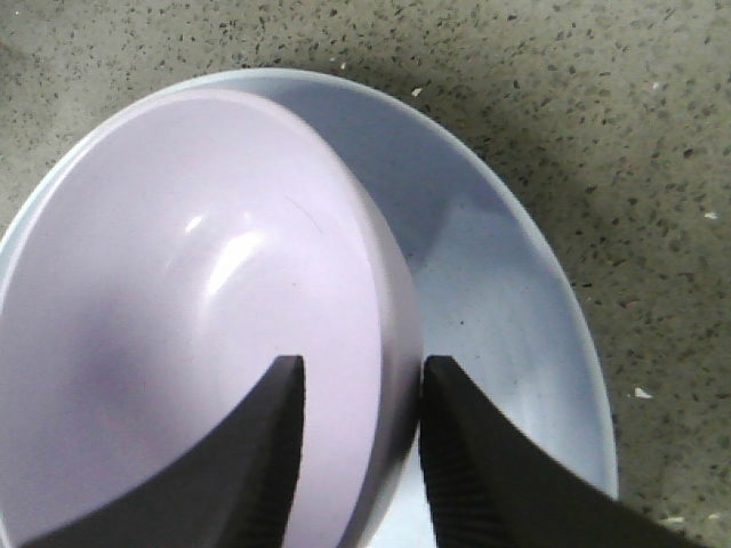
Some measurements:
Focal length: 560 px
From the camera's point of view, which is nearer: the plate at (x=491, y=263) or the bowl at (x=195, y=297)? The plate
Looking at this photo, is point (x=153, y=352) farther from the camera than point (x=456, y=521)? Yes
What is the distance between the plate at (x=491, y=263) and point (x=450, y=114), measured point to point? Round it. ~5 cm
